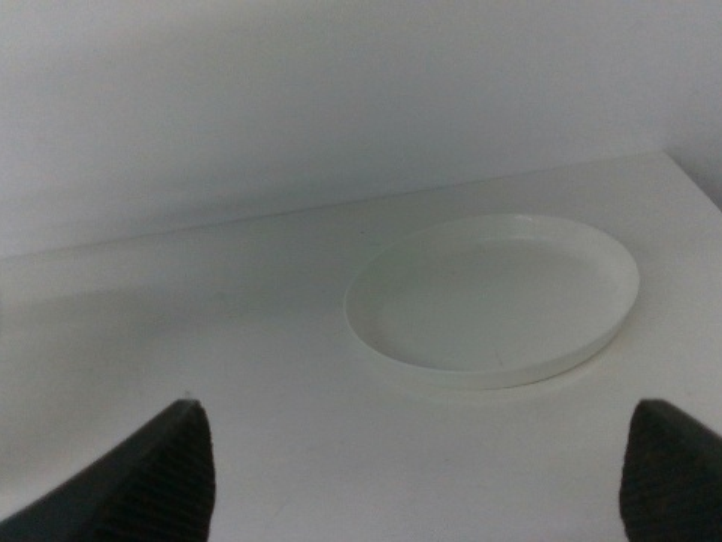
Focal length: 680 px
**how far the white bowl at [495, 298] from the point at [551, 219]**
8.8 cm

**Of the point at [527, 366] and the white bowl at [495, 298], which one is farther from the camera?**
the white bowl at [495, 298]

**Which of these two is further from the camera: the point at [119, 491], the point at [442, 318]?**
the point at [442, 318]

